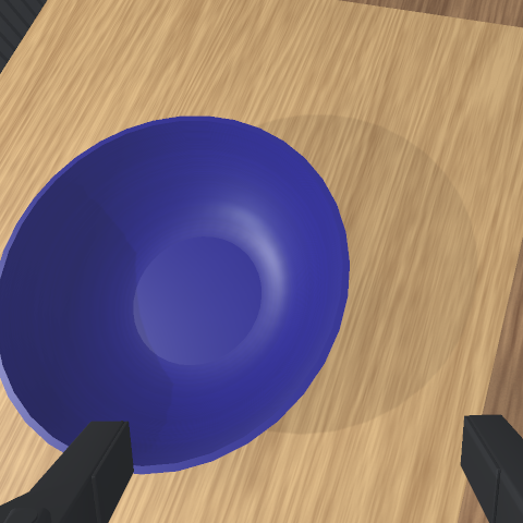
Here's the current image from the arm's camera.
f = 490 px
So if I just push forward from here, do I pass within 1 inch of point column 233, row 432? no
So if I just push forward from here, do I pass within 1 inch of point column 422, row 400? no
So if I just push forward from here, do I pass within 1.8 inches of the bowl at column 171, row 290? no
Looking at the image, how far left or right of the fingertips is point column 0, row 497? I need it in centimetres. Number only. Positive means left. 14.8
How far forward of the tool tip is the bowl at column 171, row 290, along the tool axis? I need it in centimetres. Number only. 14.9
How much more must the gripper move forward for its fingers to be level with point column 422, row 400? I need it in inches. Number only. 4.1
